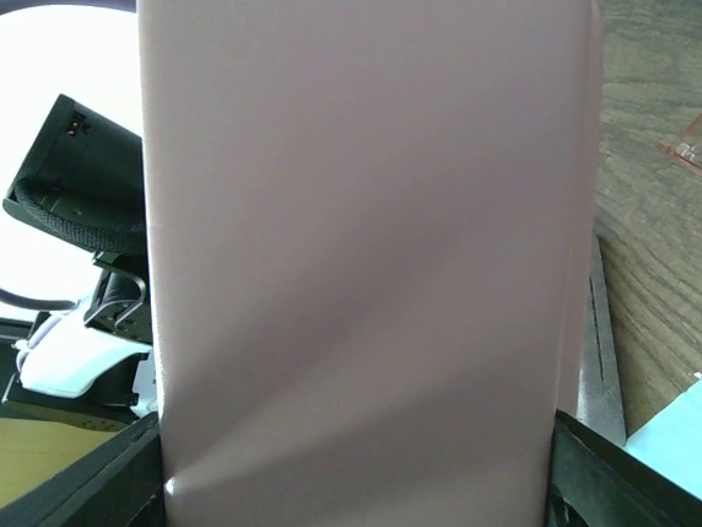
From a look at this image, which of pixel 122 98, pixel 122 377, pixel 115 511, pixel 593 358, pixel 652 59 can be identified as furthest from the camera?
pixel 122 98

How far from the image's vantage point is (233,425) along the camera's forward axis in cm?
8.3

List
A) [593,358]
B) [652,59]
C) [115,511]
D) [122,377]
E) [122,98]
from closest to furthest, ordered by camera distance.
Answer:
[115,511] < [593,358] < [652,59] < [122,377] < [122,98]

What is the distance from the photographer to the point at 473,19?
0.076 meters

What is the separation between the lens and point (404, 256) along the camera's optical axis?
81 mm

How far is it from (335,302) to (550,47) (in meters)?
0.054

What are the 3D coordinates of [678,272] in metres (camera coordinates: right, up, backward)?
(0.209, -0.006, -0.304)

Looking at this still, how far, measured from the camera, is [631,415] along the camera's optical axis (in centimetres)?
31.6

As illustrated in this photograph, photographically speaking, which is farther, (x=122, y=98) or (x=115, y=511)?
(x=122, y=98)

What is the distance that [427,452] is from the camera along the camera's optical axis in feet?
0.282

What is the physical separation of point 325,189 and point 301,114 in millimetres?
13

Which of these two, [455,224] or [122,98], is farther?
[122,98]

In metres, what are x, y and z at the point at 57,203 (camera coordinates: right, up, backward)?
(-0.138, 0.028, -0.223)

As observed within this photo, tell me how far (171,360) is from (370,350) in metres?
0.034

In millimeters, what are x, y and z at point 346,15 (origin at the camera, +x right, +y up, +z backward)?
(-1, 39, -75)

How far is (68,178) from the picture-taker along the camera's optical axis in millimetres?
218

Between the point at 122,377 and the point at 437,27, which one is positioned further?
the point at 122,377

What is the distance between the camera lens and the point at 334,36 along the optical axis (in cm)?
7.6

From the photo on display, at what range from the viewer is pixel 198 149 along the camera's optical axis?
0.076 meters

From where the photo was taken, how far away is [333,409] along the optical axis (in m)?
0.084

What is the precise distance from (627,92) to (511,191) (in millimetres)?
371

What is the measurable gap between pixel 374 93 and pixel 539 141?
0.028 metres

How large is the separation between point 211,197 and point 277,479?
0.050 meters
